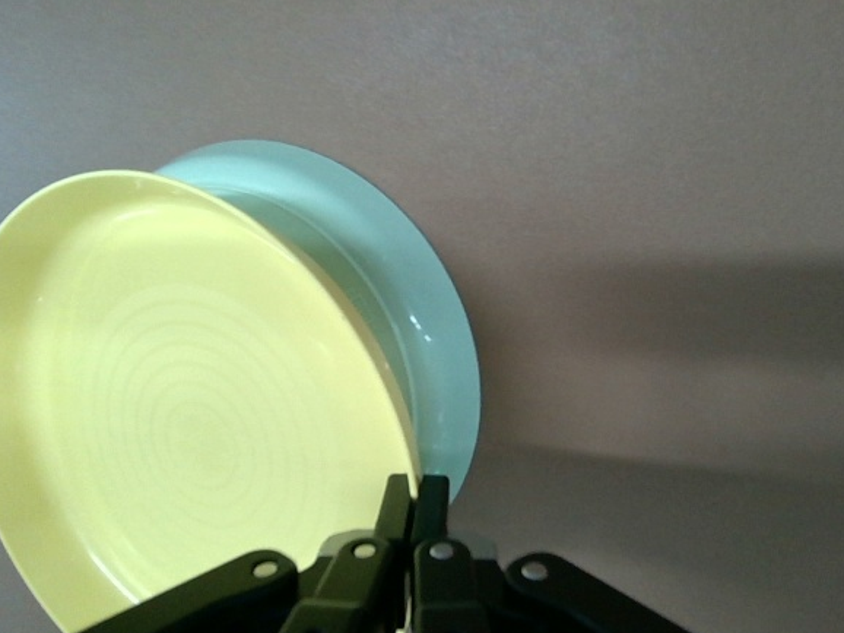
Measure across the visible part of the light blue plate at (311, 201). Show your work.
Real span ≈ 13.8 cm
Opposite edges: (236, 142), (480, 417)
Apparent span = √((480 - 236)² + (417 - 142)²) = 368 px
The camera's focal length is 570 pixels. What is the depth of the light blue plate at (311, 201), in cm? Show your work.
Depth = focal length · real span / apparent span = 570 · 13.8 / 368 = 21.4 cm
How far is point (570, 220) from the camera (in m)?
0.182
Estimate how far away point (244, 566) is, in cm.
11.0
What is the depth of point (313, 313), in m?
0.174
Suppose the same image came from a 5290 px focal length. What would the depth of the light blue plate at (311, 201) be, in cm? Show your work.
Depth = focal length · real span / apparent span = 5290 · 13.8 / 368 = 198.4 cm
